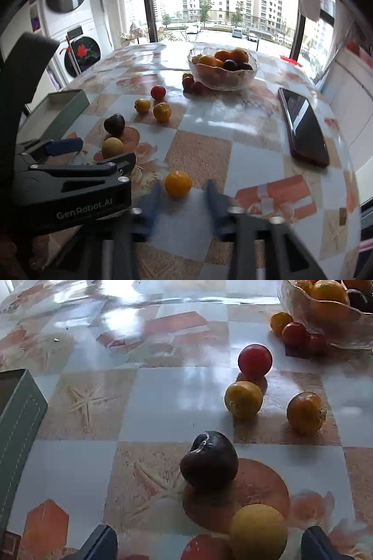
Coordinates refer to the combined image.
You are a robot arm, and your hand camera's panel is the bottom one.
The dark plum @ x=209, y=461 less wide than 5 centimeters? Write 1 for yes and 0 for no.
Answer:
1
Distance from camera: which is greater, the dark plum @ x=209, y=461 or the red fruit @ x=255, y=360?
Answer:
The red fruit
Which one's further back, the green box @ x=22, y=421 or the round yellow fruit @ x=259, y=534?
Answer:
The green box
